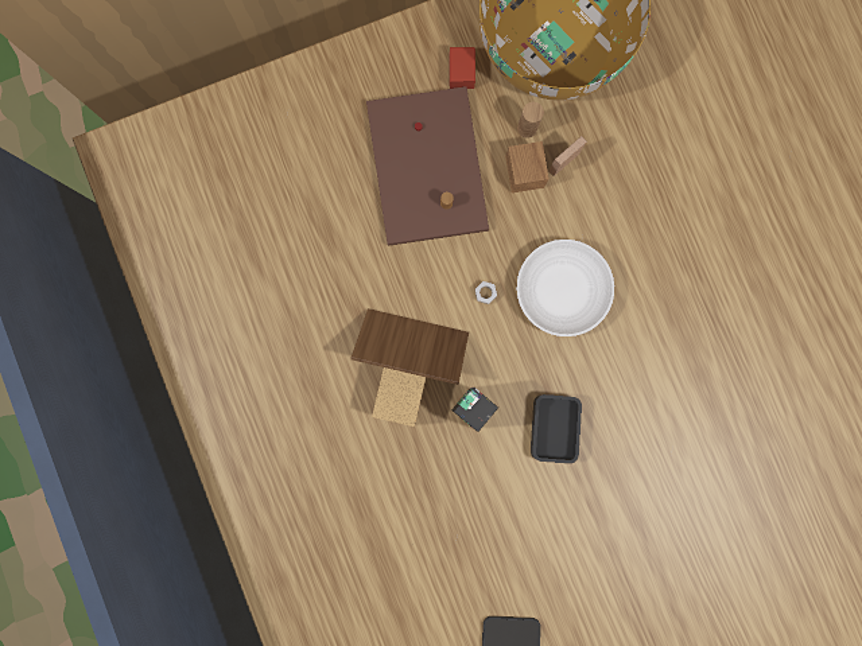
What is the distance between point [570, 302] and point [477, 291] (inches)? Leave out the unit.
4.8
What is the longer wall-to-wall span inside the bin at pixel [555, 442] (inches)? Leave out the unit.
3.0
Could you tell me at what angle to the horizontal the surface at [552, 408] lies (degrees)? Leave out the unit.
0
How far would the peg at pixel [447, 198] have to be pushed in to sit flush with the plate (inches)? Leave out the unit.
1.2
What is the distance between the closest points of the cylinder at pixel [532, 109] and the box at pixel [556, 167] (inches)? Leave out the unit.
1.9
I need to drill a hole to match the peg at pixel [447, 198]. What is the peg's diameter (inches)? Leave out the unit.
0.6
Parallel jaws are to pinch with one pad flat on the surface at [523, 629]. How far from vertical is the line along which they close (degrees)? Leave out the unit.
0
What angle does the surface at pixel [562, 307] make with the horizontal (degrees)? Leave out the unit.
1
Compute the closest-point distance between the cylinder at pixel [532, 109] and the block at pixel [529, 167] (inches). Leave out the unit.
0.8
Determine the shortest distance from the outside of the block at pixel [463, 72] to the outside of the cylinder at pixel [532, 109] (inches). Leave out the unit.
2.9
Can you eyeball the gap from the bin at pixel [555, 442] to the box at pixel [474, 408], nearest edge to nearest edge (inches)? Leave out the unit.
2.1
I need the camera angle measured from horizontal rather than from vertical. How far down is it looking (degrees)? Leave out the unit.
85
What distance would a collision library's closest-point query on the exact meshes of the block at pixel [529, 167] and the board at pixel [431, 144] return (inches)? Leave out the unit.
1.5
